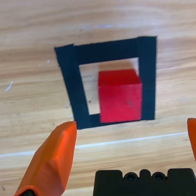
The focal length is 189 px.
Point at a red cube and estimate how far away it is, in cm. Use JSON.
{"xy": [118, 94], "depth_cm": 17.3}
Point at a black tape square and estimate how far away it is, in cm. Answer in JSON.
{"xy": [70, 71], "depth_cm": 19.9}
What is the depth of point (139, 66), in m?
0.20
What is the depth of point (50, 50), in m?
0.19
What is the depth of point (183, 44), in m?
0.19
